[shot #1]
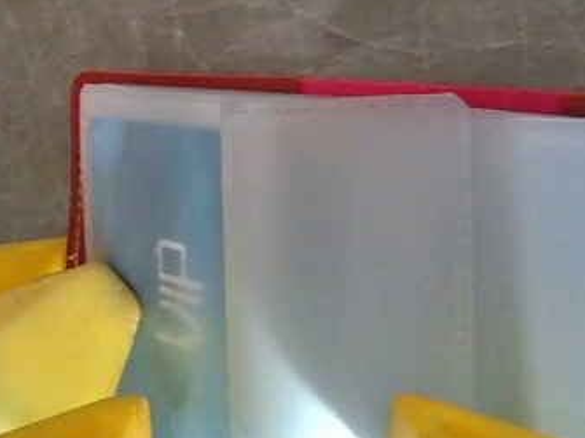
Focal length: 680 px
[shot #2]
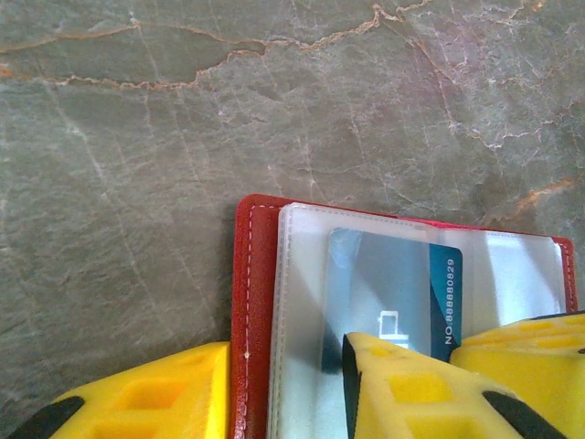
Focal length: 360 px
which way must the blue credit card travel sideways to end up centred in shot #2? Left.
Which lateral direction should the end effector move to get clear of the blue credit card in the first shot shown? Right.
